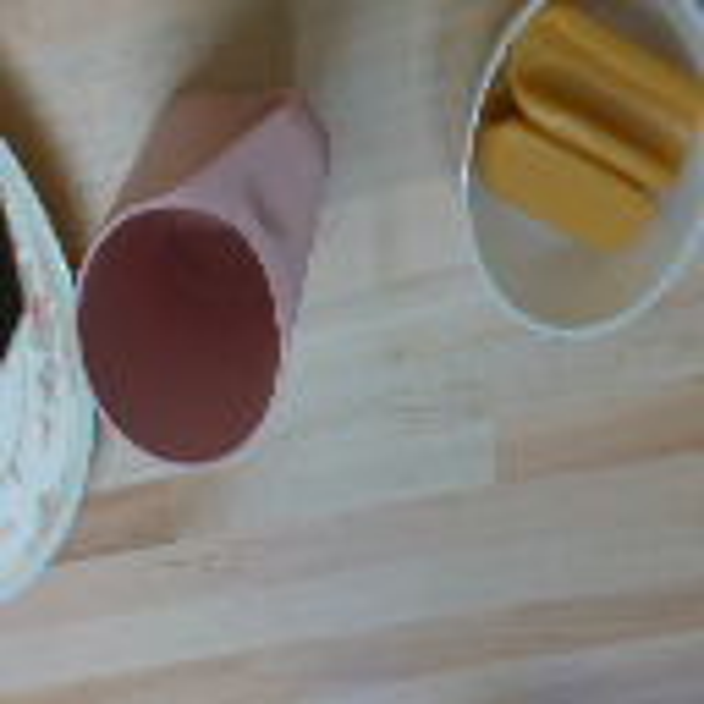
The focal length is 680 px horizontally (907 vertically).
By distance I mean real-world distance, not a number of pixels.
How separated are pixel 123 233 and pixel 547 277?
0.189m

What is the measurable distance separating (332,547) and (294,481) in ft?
0.142

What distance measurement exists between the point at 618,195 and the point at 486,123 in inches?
2.48

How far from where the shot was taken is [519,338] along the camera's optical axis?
0.364 metres

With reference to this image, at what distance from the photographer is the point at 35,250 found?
13.21 inches

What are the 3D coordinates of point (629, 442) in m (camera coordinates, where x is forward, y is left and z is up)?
(0.388, -0.157, -0.039)

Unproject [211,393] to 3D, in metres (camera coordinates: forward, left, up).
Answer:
(0.279, 0.058, -0.013)

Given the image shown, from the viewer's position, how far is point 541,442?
0.388 m

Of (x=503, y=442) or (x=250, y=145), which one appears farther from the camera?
(x=503, y=442)

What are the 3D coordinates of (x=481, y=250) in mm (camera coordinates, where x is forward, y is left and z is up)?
(301, -57, 33)

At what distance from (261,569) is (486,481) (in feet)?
0.472

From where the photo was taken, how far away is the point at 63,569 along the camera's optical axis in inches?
16.59

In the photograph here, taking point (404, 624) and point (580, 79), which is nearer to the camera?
point (580, 79)

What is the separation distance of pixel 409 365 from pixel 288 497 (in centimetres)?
9.6

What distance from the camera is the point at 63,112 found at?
1.047 feet

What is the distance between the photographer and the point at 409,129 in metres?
0.324

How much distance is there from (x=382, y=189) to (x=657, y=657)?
302 mm

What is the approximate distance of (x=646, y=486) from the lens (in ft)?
1.312

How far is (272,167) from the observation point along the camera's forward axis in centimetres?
25.9

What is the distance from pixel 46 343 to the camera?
14.20 inches

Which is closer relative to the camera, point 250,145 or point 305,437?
point 250,145
